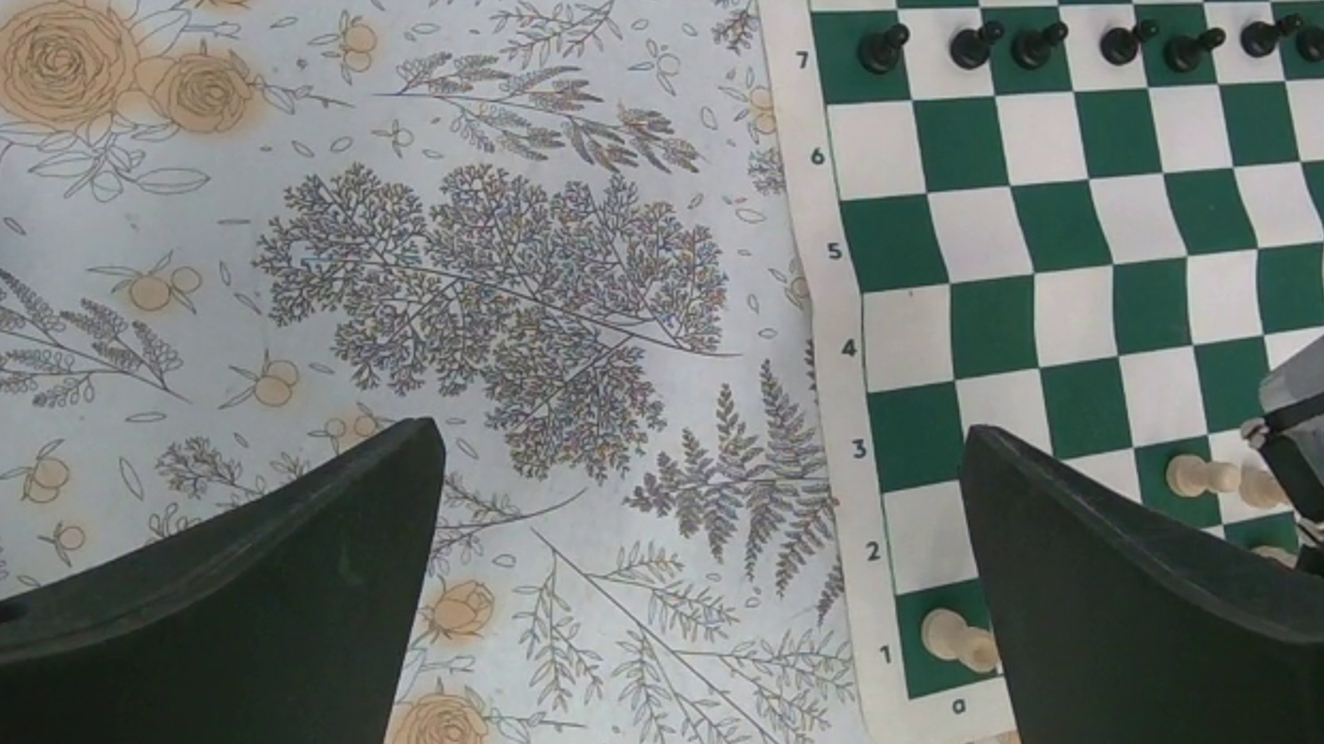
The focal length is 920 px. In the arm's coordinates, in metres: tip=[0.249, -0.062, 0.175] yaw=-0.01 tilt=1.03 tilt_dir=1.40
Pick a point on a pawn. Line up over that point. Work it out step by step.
Pawn: pixel (1030, 52)
Where the gripper would land: (585, 450)
Offset right in the picture ≈ 0.172 m
Offset up in the picture ≈ 0.158 m
Picture right, in the arm's axes = (cos(yaw), sin(yaw)) = (cos(-0.01), sin(-0.01)) = (1.000, -0.010)
Picture up, in the arm's axes = (-sin(yaw), cos(yaw)) = (0.010, 1.000)
Move = offset right × picture right + offset up × picture up = 0.172 × (1.000, -0.010) + 0.158 × (0.010, 1.000) = (0.174, 0.156) m
Target = tip + move = (0.249, -0.062) + (0.174, 0.156) = (0.423, 0.094) m
Distance to move = √(0.174² + 0.156²) = 0.234 m
Lined up already (within 0.02 m)? 0.234 ≥ 0.02, so no
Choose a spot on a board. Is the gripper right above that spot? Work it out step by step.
Board: pixel (1094, 229)
Where the gripper would land: (585, 450)
Offset right in the picture ≈ 0.202 m
Offset up in the picture ≈ 0.089 m
Picture right, in the arm's axes = (cos(yaw), sin(yaw)) = (cos(-0.01), sin(-0.01)) = (1.000, -0.010)
Picture up, in the arm's axes = (-sin(yaw), cos(yaw)) = (0.010, 1.000)
Move = offset right × picture right + offset up × picture up = 0.202 × (1.000, -0.010) + 0.089 × (0.010, 1.000) = (0.203, 0.087) m
Target = tip + move = (0.249, -0.062) + (0.203, 0.087) = (0.452, 0.025) m
Distance to move = √(0.203² + 0.087²) = 0.221 m
Lined up (within 0.02 m)? 0.221 ≥ 0.02, so no
